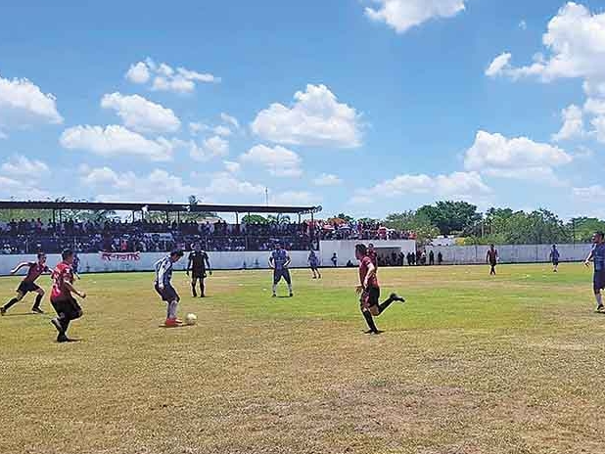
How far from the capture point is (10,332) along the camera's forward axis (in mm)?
15753

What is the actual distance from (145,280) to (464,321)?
29031mm

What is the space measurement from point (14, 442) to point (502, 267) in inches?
2214

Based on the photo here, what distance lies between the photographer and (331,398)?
8.23 metres

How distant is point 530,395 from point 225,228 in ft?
208

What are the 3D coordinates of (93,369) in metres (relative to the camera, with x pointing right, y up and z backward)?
(-3.16, -2.16, -10.63)

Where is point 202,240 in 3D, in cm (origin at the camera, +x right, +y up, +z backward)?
(-970, -129, -6781)

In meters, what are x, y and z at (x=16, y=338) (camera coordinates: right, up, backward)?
(-5.95, -2.31, -14.67)

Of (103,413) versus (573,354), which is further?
(573,354)

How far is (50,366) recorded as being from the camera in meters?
10.9

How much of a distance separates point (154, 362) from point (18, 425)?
3715mm

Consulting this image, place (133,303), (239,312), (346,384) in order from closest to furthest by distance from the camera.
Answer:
(346,384), (239,312), (133,303)

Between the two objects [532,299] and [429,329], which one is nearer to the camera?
[429,329]

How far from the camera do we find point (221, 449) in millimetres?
6395

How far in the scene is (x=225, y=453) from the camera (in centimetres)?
629

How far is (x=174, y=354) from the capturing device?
1184 centimetres

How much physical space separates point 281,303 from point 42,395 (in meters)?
13.5

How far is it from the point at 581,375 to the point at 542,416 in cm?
234

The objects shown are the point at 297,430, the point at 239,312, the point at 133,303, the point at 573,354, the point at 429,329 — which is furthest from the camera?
the point at 133,303

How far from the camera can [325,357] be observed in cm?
1114

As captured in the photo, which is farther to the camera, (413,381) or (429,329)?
(429,329)

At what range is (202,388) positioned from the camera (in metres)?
8.97

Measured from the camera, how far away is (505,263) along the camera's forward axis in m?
73.2
